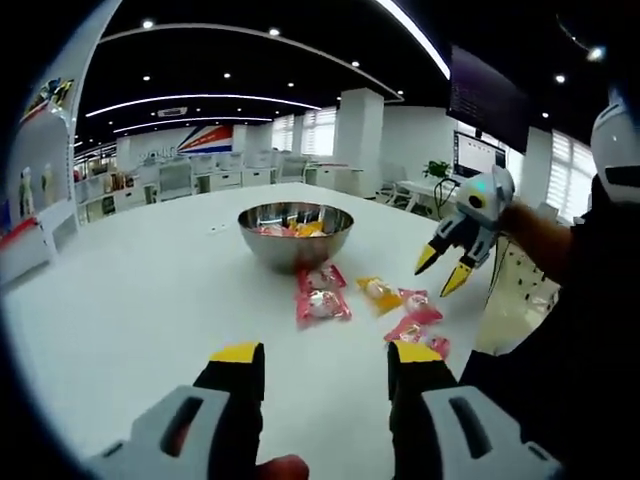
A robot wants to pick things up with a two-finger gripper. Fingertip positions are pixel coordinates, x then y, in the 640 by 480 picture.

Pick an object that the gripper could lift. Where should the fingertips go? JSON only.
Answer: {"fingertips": [[289, 313], [349, 302]]}

